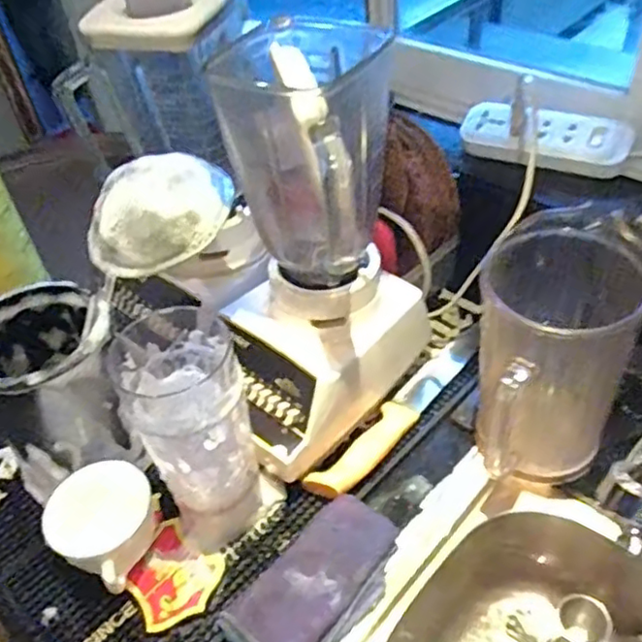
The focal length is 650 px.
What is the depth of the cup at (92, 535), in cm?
55.8
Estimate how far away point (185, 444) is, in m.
0.50
